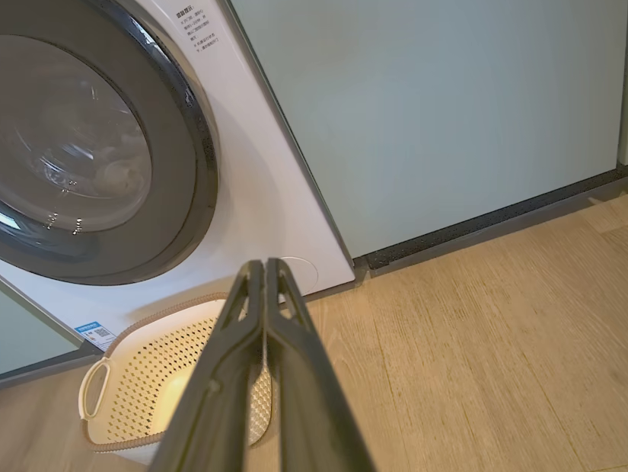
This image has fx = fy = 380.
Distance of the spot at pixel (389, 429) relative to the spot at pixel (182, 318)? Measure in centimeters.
39 cm.
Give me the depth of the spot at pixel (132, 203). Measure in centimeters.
55 cm.
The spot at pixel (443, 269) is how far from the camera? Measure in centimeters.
71 cm.
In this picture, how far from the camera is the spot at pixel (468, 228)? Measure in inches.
26 in.
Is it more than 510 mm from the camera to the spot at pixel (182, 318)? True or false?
True.
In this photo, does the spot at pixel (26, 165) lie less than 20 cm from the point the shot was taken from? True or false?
False.
